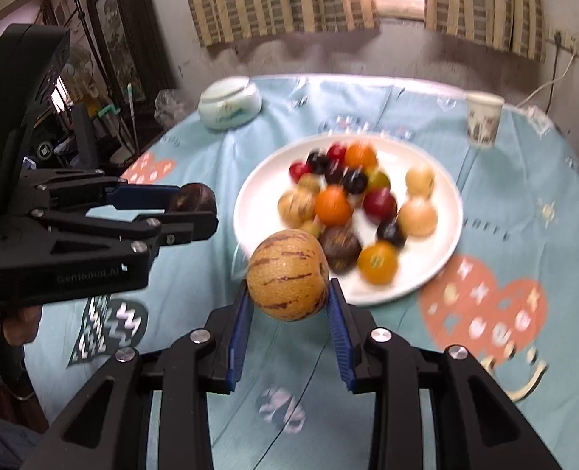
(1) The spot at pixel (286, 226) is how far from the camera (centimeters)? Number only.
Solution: 29.4
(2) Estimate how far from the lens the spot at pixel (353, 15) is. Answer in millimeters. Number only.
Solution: 671
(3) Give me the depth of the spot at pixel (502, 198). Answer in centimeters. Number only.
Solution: 25.5
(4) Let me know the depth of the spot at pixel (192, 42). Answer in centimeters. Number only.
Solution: 110.8
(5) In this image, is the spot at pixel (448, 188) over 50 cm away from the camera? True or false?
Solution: False
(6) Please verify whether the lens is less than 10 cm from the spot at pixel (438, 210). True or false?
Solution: False
